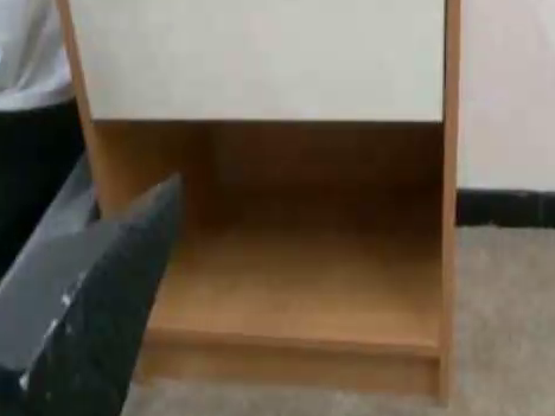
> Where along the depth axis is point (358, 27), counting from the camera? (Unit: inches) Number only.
20.9
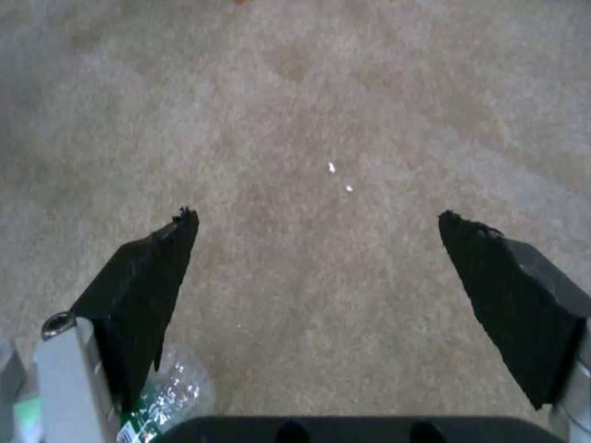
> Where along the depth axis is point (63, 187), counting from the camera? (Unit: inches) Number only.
13.9
